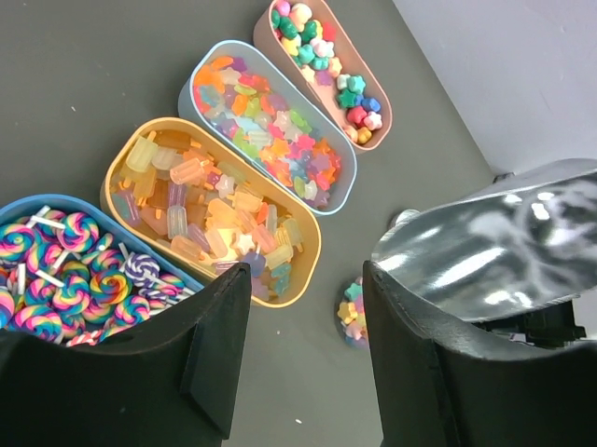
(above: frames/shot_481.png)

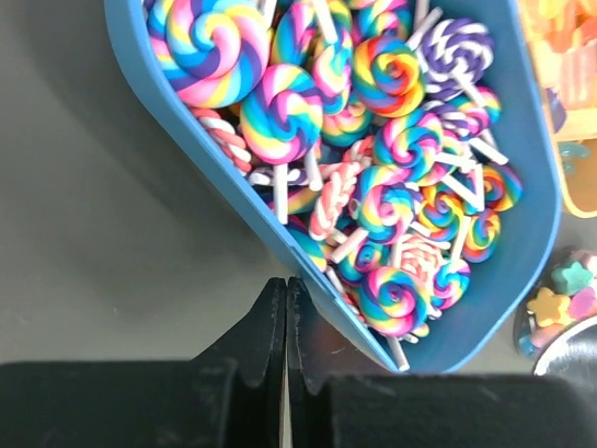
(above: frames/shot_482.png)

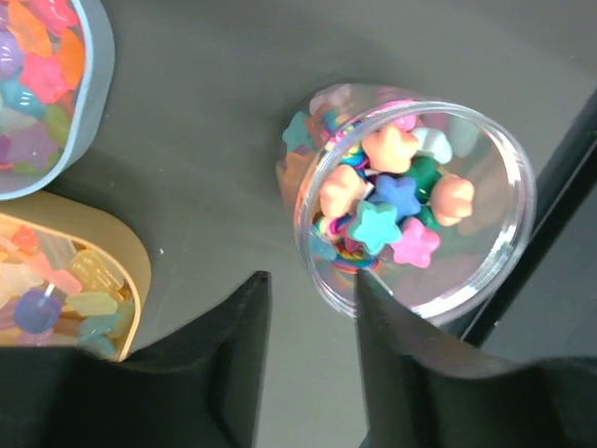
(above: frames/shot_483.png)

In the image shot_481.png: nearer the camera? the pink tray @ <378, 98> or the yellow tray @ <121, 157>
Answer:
The yellow tray.
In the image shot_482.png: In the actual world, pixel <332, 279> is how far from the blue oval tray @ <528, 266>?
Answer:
8.8 cm.
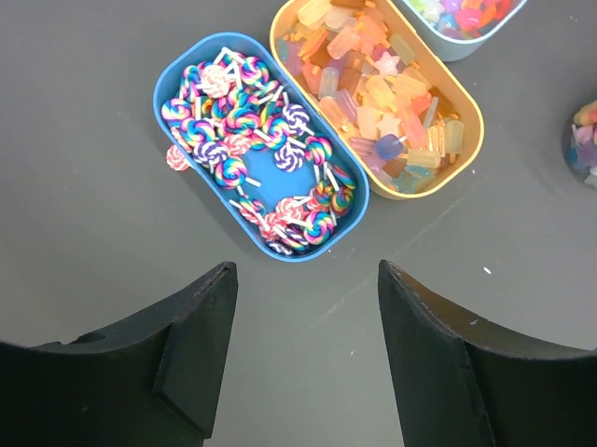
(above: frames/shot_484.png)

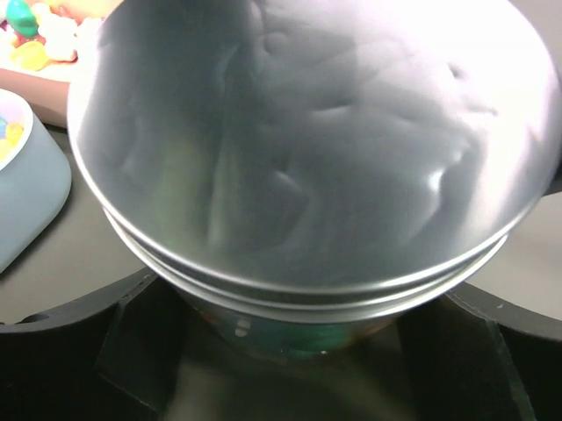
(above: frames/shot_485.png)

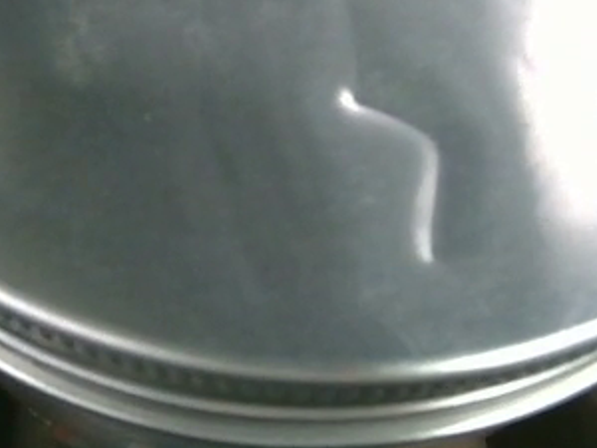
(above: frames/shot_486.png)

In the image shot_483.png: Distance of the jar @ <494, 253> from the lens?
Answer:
16.0 cm.
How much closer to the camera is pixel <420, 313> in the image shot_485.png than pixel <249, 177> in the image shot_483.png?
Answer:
11.5 cm.
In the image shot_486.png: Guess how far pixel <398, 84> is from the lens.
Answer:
6.0 cm.
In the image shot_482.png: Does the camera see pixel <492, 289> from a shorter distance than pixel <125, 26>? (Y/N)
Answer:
N.
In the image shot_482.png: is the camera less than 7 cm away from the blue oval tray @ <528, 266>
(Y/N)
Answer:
N.
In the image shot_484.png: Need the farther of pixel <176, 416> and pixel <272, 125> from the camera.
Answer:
Pixel <272, 125>.
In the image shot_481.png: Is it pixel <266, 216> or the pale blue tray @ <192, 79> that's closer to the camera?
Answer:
The pale blue tray @ <192, 79>.
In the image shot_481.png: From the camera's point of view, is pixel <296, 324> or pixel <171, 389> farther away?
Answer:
Pixel <296, 324>.
